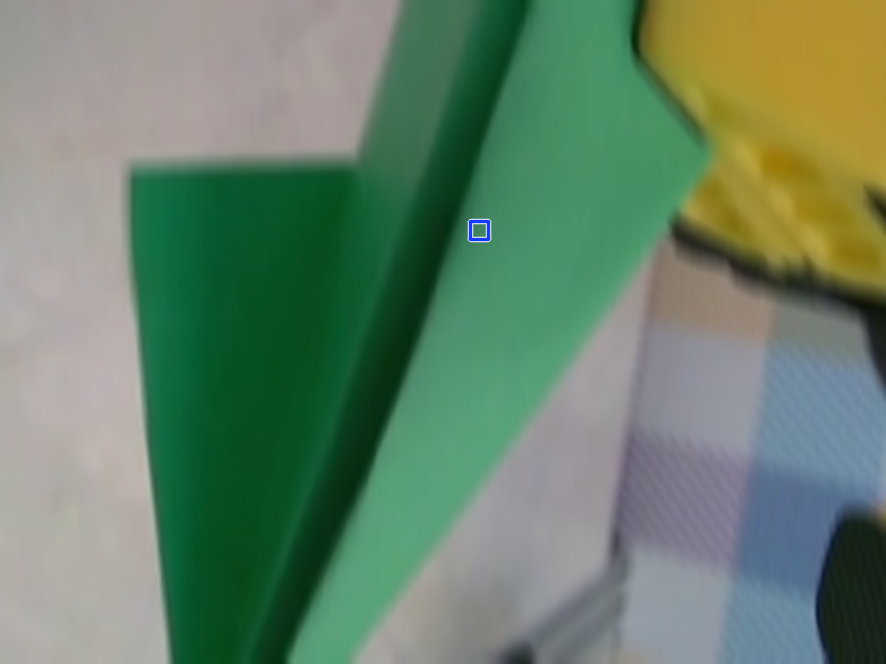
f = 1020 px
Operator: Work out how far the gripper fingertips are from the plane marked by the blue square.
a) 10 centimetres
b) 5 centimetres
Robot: b
